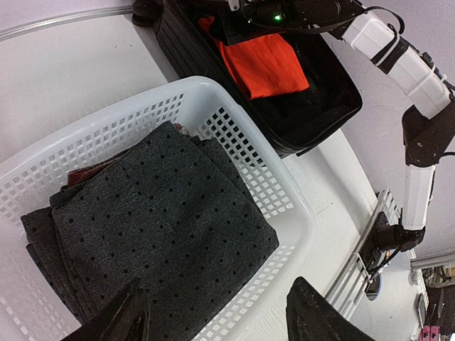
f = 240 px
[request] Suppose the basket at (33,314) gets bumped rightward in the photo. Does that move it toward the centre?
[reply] yes
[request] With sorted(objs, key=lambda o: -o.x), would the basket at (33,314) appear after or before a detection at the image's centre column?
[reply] after
